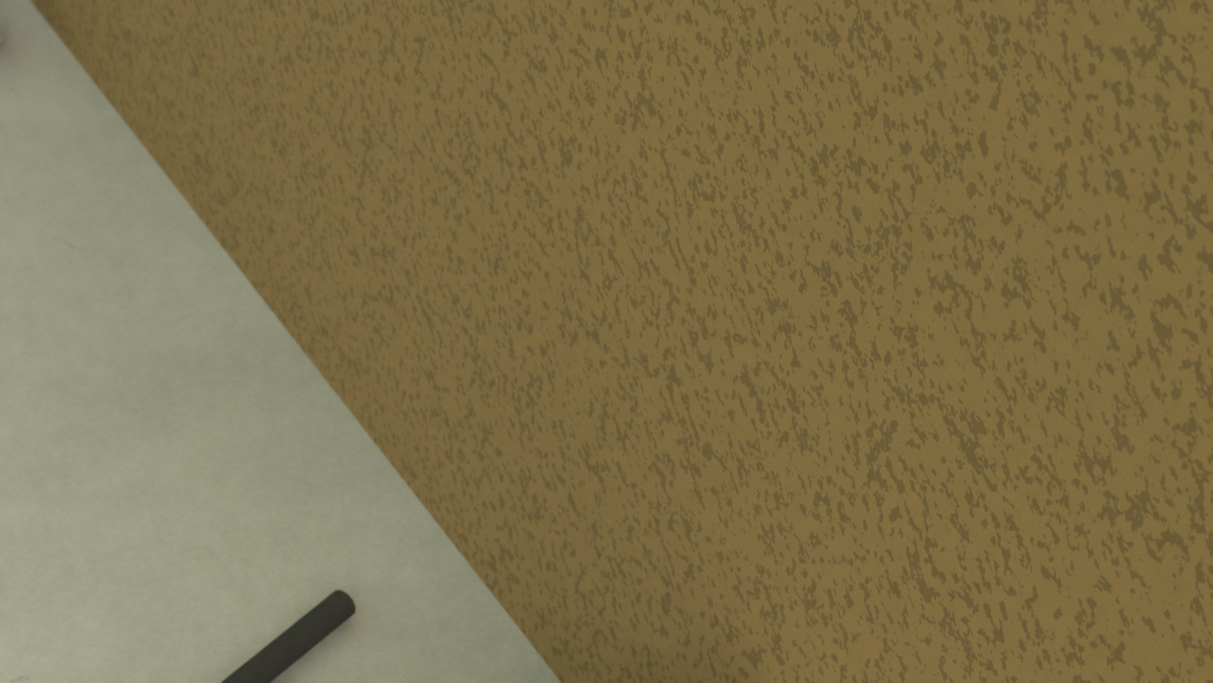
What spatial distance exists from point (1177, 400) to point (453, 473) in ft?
0.578

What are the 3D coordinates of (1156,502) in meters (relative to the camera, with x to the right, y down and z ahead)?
(0.044, 0.013, 0.241)

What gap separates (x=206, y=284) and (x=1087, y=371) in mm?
239

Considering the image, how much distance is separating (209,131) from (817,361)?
0.631 ft

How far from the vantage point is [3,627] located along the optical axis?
0.392 meters

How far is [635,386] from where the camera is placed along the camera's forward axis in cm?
33.4

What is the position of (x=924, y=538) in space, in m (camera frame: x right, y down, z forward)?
(0.029, 0.018, 0.280)

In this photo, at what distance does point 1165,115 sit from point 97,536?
218 mm

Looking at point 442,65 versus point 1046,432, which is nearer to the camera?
point 1046,432

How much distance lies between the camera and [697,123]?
30.1cm

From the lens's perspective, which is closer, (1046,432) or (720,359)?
(1046,432)

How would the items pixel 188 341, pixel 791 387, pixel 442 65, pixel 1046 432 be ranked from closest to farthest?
pixel 1046 432 < pixel 791 387 < pixel 442 65 < pixel 188 341

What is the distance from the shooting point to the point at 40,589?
0.399 meters

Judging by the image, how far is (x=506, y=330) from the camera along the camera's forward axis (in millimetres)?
366

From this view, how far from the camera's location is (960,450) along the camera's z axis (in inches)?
10.59

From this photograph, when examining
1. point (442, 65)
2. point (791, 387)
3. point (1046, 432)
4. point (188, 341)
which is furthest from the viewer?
point (188, 341)

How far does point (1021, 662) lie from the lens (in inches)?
10.59

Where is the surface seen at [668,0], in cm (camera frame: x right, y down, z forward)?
(0.6, -3.4, 30.0)

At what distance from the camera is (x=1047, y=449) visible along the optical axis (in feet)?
0.836

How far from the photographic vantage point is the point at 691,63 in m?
0.299

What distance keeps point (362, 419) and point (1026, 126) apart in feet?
0.651

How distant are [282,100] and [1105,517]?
20.1cm
